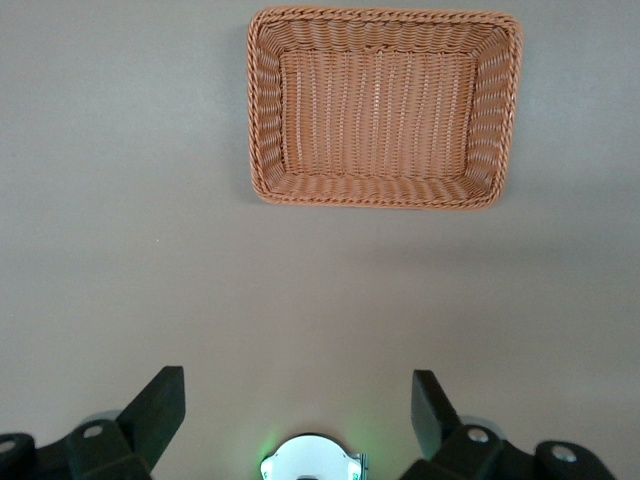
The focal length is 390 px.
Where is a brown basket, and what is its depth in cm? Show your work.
Location: (383, 107)
Edge pixels: (249, 103), (514, 111)
Size in pixels = √((514 - 249)² + (111 - 103)²) = 265 px
True size ≈ 34.1 cm
Distance from the camera = focal length · true size / size in pixels = 390 · 34.1 / 265 = 50.2 cm
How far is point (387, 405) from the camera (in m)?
0.689
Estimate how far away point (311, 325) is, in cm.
64.9
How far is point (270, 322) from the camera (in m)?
0.649
